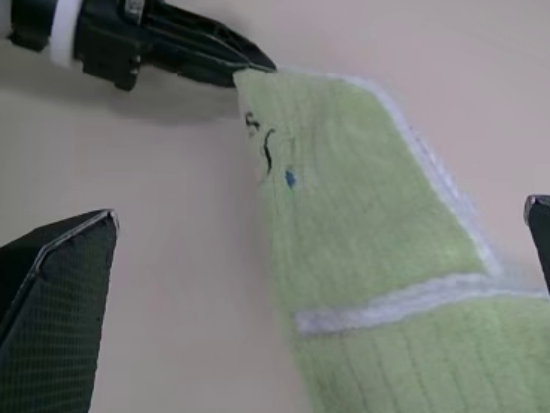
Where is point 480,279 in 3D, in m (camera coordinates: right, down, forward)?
(0.094, 0.033, 0.271)

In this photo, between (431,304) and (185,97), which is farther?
(185,97)

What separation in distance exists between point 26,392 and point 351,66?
35.9 centimetres

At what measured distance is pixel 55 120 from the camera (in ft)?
1.116

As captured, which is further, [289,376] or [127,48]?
[127,48]

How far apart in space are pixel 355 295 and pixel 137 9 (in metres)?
0.183

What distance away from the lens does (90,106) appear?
0.349m

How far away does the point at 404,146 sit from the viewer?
1.113 feet

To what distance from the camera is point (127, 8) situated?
0.301m

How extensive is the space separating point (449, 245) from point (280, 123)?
0.117 metres

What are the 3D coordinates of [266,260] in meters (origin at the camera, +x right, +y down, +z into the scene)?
(-0.004, 0.025, 0.275)

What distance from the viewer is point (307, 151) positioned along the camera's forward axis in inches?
12.95

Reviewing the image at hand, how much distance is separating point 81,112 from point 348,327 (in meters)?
0.205

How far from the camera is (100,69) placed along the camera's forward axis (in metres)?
0.319

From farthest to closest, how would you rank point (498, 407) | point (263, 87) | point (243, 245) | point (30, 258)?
point (263, 87) > point (243, 245) > point (498, 407) > point (30, 258)

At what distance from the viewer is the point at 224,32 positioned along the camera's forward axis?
33.8 cm

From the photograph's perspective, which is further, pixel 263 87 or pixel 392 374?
pixel 263 87

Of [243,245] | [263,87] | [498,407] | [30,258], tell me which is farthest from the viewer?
[263,87]

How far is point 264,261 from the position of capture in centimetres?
27.4

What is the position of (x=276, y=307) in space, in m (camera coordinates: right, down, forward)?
(0.001, 0.044, 0.256)

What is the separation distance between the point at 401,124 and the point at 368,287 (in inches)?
5.06

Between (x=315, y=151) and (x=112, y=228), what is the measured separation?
0.239 m

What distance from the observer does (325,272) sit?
10.65 inches
